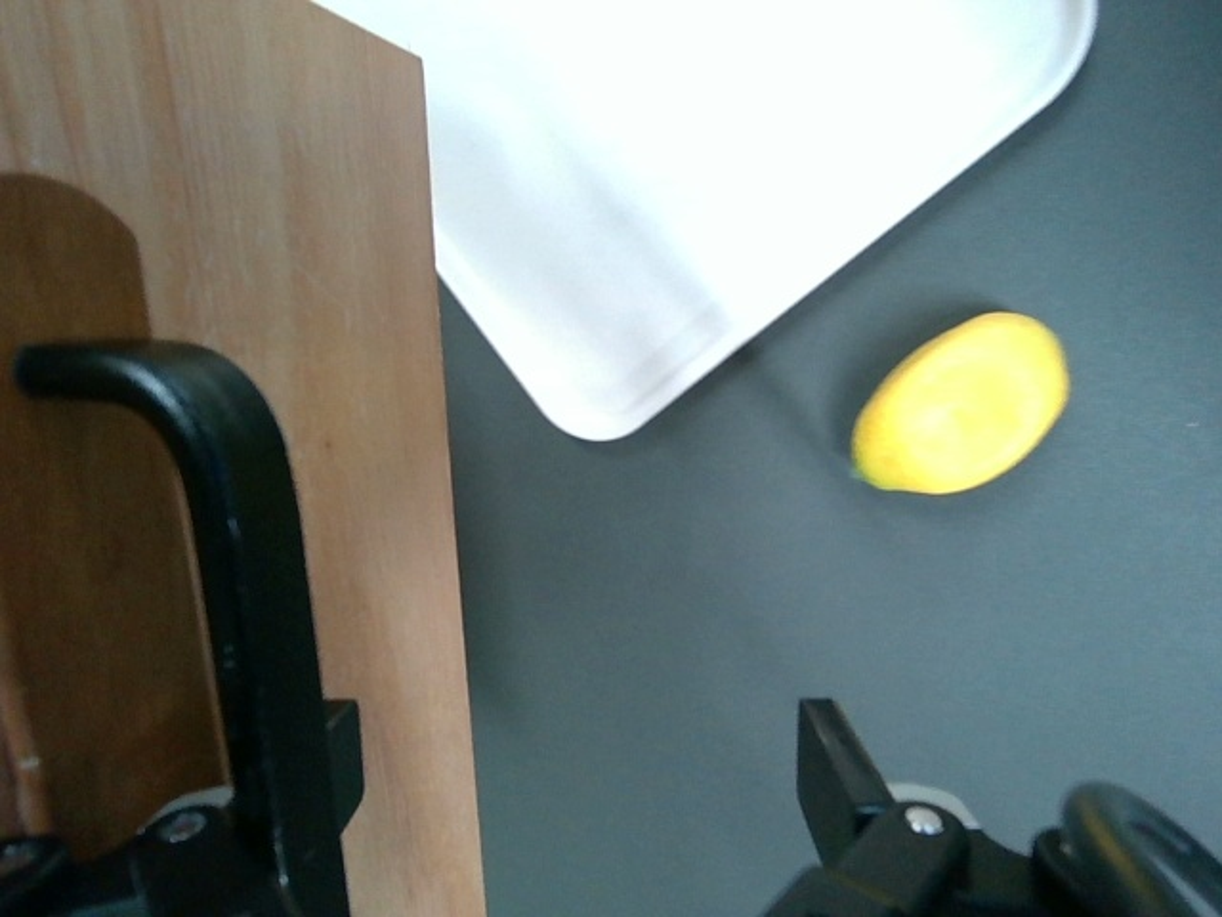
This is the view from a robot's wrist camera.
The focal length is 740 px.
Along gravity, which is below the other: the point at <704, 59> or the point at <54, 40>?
The point at <704, 59>
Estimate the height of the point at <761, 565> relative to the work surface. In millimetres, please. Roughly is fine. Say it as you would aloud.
Zero millimetres
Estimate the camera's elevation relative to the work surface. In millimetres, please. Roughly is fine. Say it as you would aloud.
Three hundred thirty-four millimetres
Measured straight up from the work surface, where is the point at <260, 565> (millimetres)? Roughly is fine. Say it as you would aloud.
Two hundred sixty-six millimetres
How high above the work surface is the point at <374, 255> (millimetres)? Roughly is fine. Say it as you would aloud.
One hundred eighty-four millimetres
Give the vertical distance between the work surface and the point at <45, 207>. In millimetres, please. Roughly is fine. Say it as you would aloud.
Two hundred fifty-eight millimetres
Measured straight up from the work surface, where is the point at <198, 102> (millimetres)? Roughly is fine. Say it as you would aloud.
Two hundred twenty-eight millimetres
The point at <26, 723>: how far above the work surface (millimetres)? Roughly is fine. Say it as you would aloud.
Two hundred seventy-six millimetres
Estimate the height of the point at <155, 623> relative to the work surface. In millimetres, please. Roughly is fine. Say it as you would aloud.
Two hundred fifty-five millimetres
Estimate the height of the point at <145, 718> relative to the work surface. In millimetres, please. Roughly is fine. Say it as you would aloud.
Two hundred sixty millimetres
